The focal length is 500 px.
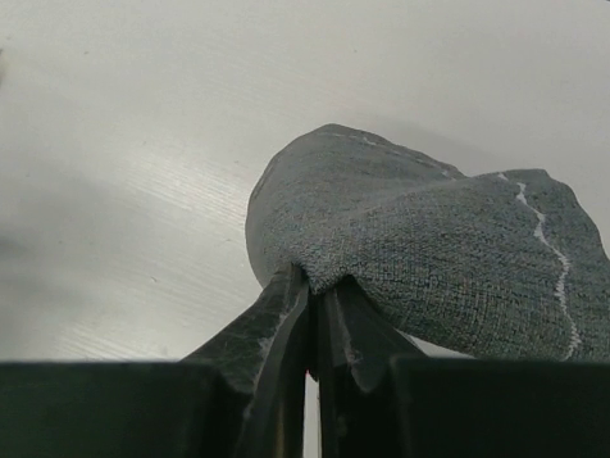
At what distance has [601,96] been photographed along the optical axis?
0.447m

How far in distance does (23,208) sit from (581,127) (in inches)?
19.79

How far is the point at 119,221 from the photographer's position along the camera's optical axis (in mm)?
448

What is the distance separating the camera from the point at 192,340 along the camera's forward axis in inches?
17.38

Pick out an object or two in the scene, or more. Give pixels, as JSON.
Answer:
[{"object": "woven grey placemat", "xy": [428, 253]}]

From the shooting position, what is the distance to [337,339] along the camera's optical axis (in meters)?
0.088

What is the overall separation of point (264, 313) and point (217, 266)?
1.153ft

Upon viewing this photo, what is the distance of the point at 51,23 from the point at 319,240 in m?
0.445

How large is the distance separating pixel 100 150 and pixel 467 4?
0.358 meters

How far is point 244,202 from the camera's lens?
44.7 cm

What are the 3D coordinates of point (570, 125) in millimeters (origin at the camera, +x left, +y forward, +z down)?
(-242, 446, -94)

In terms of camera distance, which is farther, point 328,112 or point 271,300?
point 328,112

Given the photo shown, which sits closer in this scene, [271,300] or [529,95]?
[271,300]

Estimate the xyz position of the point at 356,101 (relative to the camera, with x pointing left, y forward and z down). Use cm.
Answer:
(-4.7, 45.1, -11.3)

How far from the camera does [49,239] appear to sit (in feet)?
1.471

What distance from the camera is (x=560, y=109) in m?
0.447

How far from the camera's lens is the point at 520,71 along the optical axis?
44.9 cm

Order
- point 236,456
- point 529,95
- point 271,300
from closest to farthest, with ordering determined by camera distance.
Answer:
point 236,456 → point 271,300 → point 529,95
